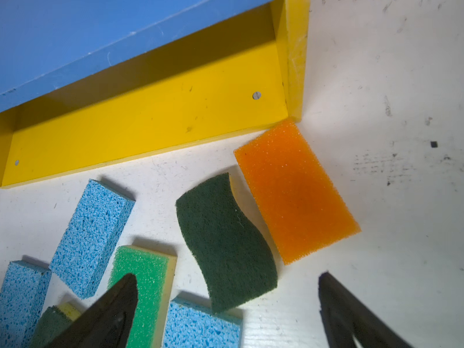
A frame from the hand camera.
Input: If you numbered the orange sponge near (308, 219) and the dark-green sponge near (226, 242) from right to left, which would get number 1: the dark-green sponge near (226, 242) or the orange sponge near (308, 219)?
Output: the orange sponge
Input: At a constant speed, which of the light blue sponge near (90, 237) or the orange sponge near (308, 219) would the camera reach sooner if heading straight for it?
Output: the orange sponge
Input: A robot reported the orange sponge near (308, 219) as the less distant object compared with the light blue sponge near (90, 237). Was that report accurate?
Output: yes
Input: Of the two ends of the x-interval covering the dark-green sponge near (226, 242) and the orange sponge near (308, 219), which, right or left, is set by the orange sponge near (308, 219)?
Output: right
